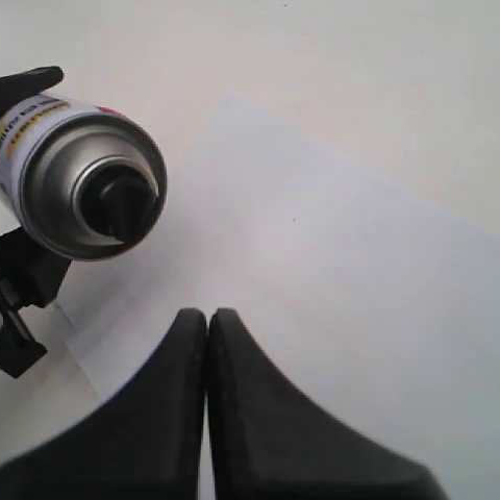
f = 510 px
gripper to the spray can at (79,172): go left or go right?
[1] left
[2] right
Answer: 1
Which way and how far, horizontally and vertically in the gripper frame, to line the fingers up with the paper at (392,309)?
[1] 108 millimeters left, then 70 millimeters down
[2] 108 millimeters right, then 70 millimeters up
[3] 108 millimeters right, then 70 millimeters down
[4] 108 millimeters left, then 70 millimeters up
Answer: 3
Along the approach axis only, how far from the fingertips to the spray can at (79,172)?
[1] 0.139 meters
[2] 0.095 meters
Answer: 2
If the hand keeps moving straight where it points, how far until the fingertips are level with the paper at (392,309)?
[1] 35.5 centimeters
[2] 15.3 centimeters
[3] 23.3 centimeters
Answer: 2
